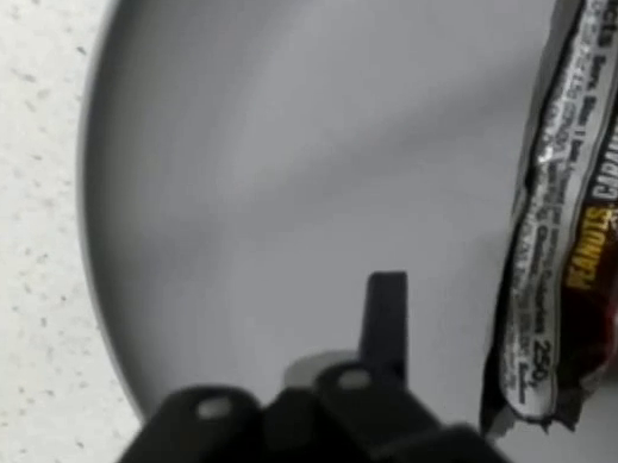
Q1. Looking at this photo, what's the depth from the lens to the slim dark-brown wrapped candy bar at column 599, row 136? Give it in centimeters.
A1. 15.7 centimeters

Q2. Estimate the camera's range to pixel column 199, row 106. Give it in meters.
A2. 0.217 meters

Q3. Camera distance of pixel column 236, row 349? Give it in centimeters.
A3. 24.4 centimeters

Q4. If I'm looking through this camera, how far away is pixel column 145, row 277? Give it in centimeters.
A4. 24.1 centimeters

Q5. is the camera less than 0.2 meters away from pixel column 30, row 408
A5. No

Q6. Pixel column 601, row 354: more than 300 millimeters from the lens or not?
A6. No

